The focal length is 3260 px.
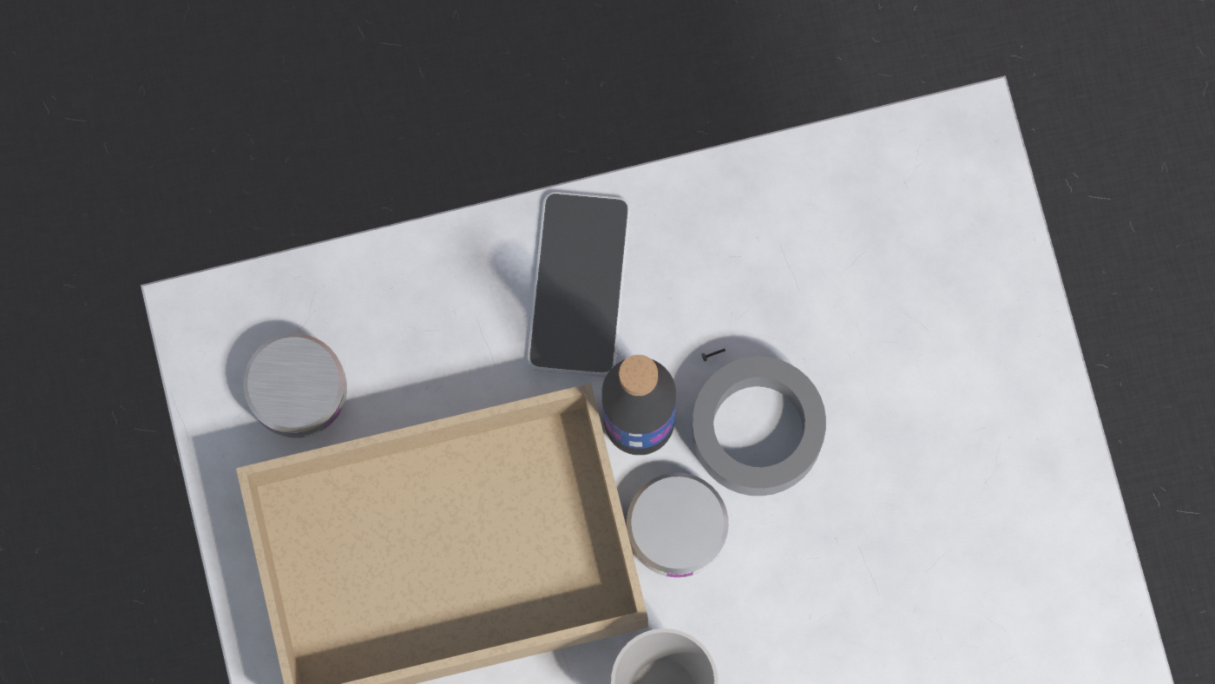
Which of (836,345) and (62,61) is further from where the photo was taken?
(62,61)

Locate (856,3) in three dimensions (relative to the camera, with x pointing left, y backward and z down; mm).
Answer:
(-278, -3637, -378)

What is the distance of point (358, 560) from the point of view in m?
2.735

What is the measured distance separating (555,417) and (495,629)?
0.186 m

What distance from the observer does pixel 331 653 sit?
2721 mm

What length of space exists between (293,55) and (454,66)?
0.180 metres

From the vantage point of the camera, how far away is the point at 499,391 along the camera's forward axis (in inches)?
108.77

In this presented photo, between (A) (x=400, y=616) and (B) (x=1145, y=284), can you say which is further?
(B) (x=1145, y=284)

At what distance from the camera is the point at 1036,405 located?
9.038ft

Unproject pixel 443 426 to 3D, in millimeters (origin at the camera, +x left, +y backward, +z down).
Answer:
(135, -2682, 70)

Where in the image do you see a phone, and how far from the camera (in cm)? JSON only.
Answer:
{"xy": [579, 284], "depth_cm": 277.0}

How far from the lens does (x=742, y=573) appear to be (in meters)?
2.732

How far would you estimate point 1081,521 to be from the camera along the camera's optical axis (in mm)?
2736

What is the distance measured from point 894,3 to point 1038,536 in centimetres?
105.3

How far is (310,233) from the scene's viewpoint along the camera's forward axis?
3597mm

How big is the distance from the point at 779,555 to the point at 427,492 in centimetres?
30.1

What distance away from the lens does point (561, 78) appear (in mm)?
3626
